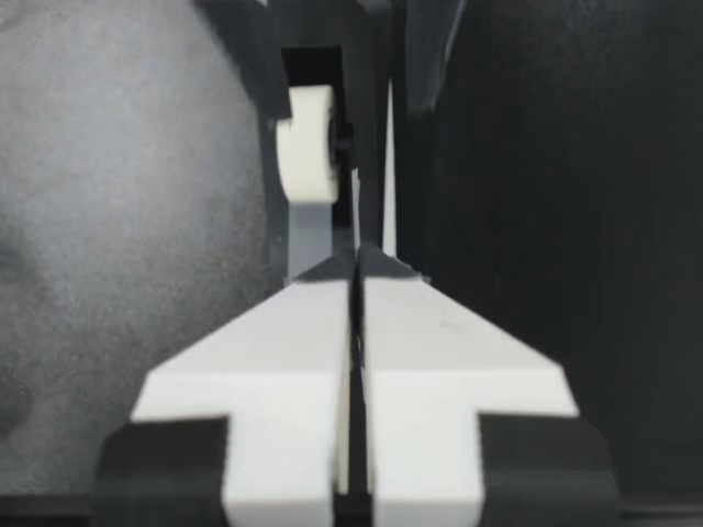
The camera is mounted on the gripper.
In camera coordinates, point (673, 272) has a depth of 334mm.
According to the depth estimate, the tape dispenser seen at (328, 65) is 306mm from the camera.
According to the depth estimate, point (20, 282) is 380mm from the camera.
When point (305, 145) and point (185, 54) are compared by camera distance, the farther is point (185, 54).
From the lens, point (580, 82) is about 330mm away.
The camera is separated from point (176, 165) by 362mm.
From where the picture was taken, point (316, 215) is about 309mm away.
